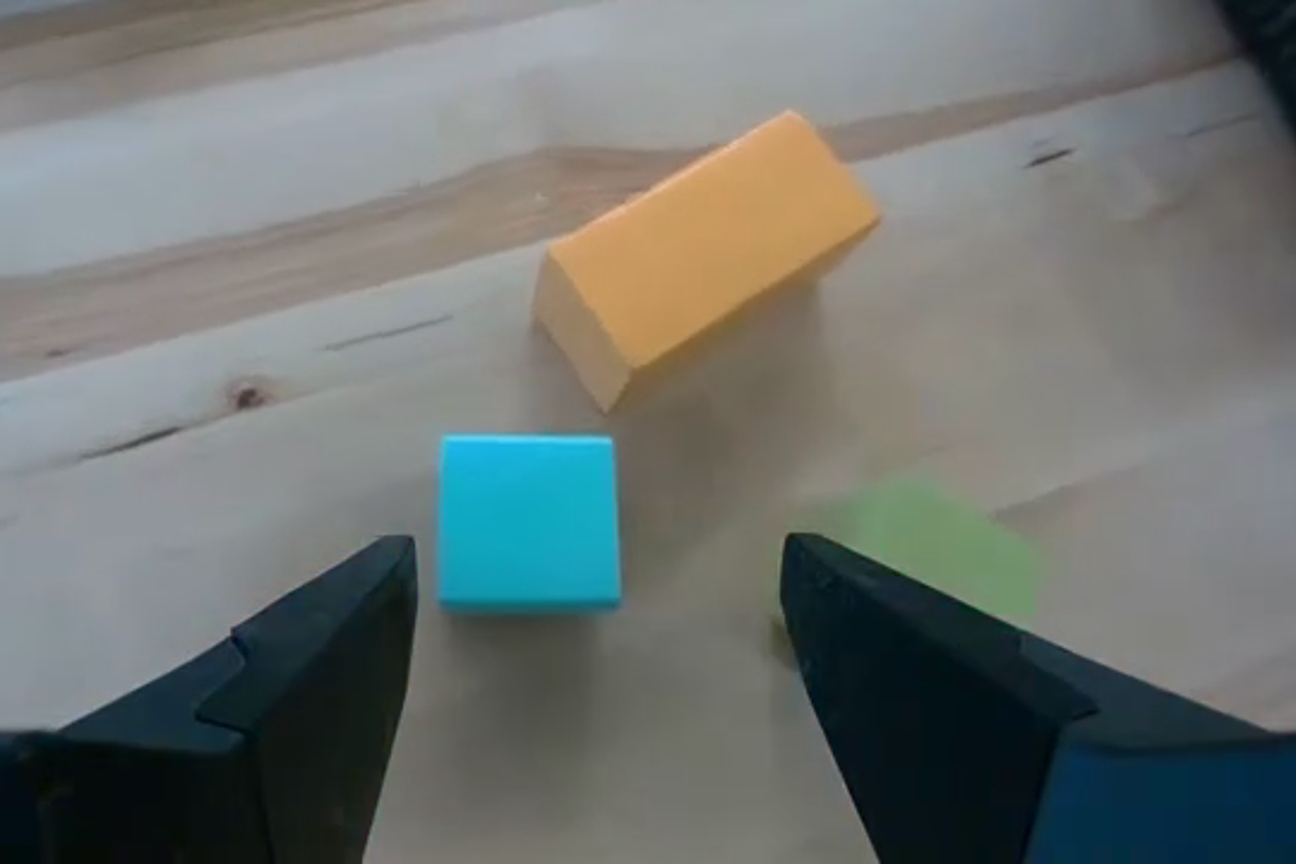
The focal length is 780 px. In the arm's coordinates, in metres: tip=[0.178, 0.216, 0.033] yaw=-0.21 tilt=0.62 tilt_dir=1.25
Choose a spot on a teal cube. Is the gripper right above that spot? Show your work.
Teal cube: pixel (529, 519)
Going straight down, the gripper lands at: (593, 587)
Gap right in the picture ≈ -0.011 m
Gap up in the picture ≈ 0.011 m
Picture right, in the arm's axes = (cos(yaw), sin(yaw)) = (cos(-0.21), sin(-0.21)) = (0.978, -0.208)
Picture up, in the arm's axes = (-sin(yaw), cos(yaw)) = (0.208, 0.978)
Move = gap right × picture right + gap up × picture up = -0.011 × (0.978, -0.208) + 0.011 × (0.208, 0.978) = (-0.008, 0.013) m
Target = tip + move = (0.178, 0.216) + (-0.008, 0.013) = (0.170, 0.229) m
Length of the move = √((-0.008)² + 0.013²) = 0.015 m
Lined up (within 0.02 m)? 0.015 < 0.02, so yes
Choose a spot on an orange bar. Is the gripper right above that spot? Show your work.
Orange bar: pixel (711, 248)
Going straight down, the gripper lands at: (593, 587)
Gap right in the picture ≈ 0.024 m
Gap up in the picture ≈ 0.062 m
Picture right, in the arm's axes = (cos(yaw), sin(yaw)) = (cos(-0.21), sin(-0.21)) = (0.978, -0.208)
Picture up, in the arm's axes = (-sin(yaw), cos(yaw)) = (0.208, 0.978)
Move = gap right × picture right + gap up × picture up = 0.024 × (0.978, -0.208) + 0.062 × (0.208, 0.978) = (0.036, 0.056) m
Target = tip + move = (0.178, 0.216) + (0.036, 0.056) = (0.214, 0.272) m
Length of the move = √(0.036² + 0.056²) = 0.067 m
Lined up (within 0.02 m)? 0.067 ≥ 0.02, so no
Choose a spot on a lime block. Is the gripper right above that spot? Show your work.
Lime block: pixel (939, 550)
Going straight down, the gripper lands at: (593, 587)
Gap right in the picture ≈ 0.062 m
Gap up in the picture ≈ 0.006 m
Picture right, in the arm's axes = (cos(yaw), sin(yaw)) = (cos(-0.21), sin(-0.21)) = (0.978, -0.208)
Picture up, in the arm's axes = (-sin(yaw), cos(yaw)) = (0.208, 0.978)
Move = gap right × picture right + gap up × picture up = 0.062 × (0.978, -0.208) + 0.006 × (0.208, 0.978) = (0.062, -0.007) m
Target = tip + move = (0.178, 0.216) + (0.062, -0.007) = (0.240, 0.209) m
Length of the move = √(0.062² + (-0.007)²) = 0.062 m
Lined up (within 0.02 m)? 0.062 ≥ 0.02, so no
